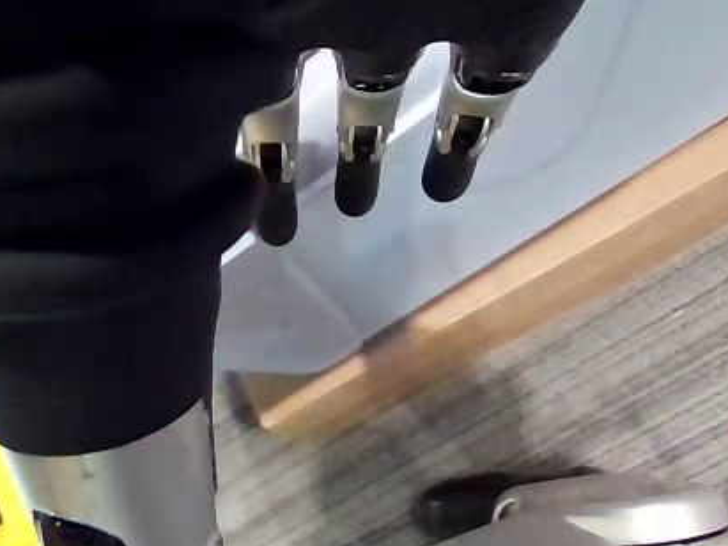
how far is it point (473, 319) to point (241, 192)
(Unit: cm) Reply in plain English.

The estimated distance from point (241, 192) to point (473, 319) is 42.0 cm.

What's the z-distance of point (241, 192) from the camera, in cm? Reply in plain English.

From the viewpoint of this photo, point (241, 192) is 6.1 cm away.

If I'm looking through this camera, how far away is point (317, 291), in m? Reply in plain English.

From the lens, point (317, 291) is about 0.290 m away.

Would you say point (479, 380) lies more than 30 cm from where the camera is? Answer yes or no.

yes

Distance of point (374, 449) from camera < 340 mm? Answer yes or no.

no

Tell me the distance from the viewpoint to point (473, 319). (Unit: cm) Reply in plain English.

Point (473, 319) is at a depth of 46.5 cm.

